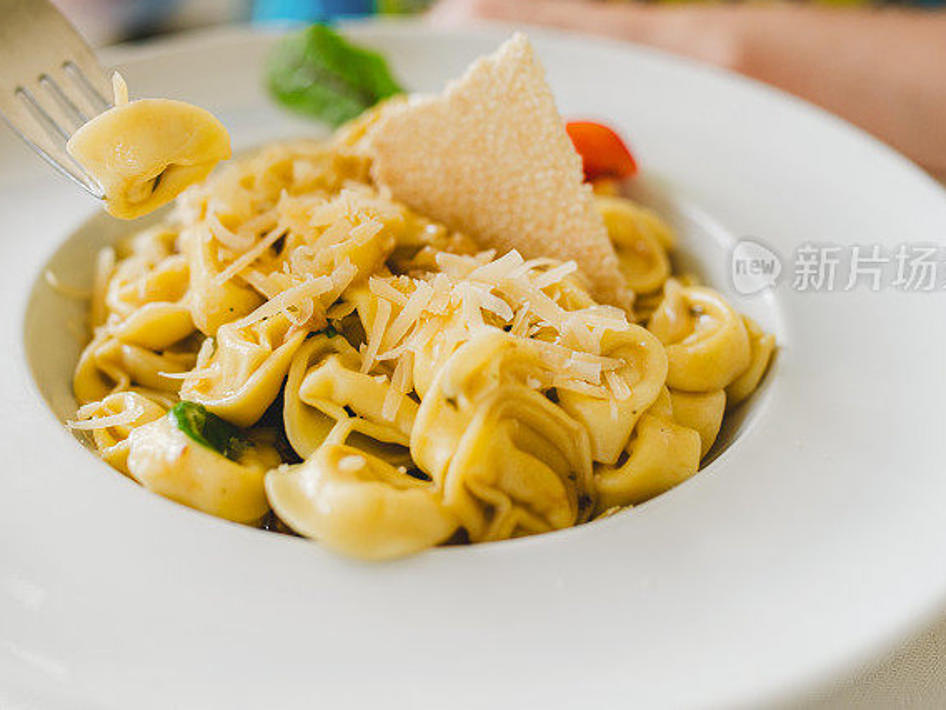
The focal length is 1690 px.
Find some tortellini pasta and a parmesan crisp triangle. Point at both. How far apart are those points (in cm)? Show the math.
Tortellini pasta: pixel (395, 365), depth ≈ 32.2 cm
Parmesan crisp triangle: pixel (498, 167), depth ≈ 35.8 cm
Offset in the image plane ≈ 4.5 cm
Depth offset = 35.8 − 32.2 = 3.6 cm
Distance = √(offset in the image plane² + depth offset²) = √(4.5² + 3.6²) = 5.8 cm
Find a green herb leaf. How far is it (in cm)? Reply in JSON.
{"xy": [328, 75], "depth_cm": 41.6}
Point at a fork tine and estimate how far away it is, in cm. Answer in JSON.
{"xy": [50, 145], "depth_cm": 34.2}
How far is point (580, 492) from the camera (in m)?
0.315
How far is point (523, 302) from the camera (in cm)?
31.7
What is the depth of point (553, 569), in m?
0.282
